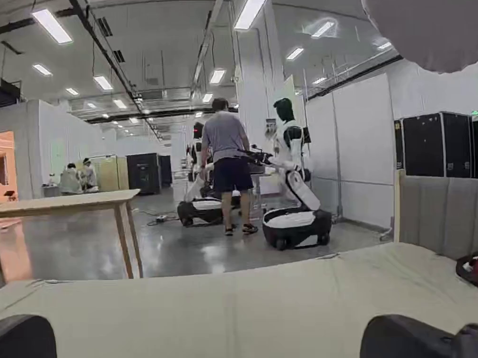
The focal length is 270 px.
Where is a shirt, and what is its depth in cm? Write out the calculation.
Pixel: (223, 132)
Opposite edges: (219, 111), (227, 157)
Size in pixels = √((227 − 219)² + (157 − 111)²) = 47 px
True size ≈ 57.5 cm
Depth = focal length × true size ÷ size in pixels = 270 × 57.5 ÷ 47 = 330.3 cm
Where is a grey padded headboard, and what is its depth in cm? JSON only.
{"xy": [443, 202], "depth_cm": 86.9}
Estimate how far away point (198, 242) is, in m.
3.20
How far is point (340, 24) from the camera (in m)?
6.40
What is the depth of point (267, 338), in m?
0.64
